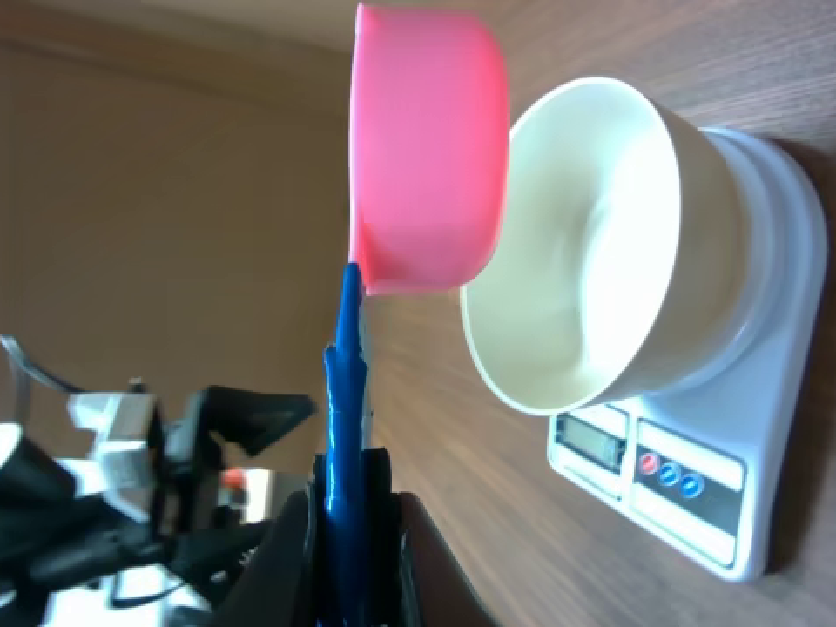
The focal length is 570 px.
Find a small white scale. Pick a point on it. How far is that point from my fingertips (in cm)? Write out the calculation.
Where the fingertips would meet: pixel (356, 519), depth ≈ 9.5 cm
Small white scale: pixel (671, 451), depth ≈ 29.6 cm
Ahead = object depth - fingertip depth = 29.6 - 9.5 = 20.1 cm
Right of the fingertips ≈ 16.6 cm
Down from the fingertips ≈ 3.9 cm
Distance = √(ahead² + right² + down²) = √(20.1² + 16.6² + 3.9²) = 26.4 cm
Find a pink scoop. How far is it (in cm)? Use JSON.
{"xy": [427, 110], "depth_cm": 12.4}
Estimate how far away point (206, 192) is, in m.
0.98
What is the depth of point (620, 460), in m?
0.33
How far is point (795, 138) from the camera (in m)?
0.27
